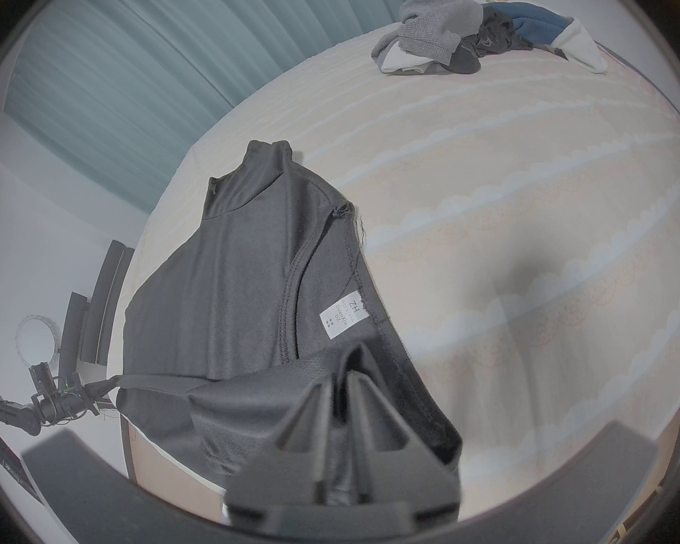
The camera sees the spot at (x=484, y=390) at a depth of eight centimetres.
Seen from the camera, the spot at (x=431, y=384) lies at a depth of nine centimetres.
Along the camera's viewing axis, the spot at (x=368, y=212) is fifteen centimetres out.
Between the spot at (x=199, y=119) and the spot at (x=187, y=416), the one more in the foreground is the spot at (x=187, y=416).
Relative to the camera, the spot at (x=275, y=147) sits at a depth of twenty-two centimetres.
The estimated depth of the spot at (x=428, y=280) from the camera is twelve centimetres.
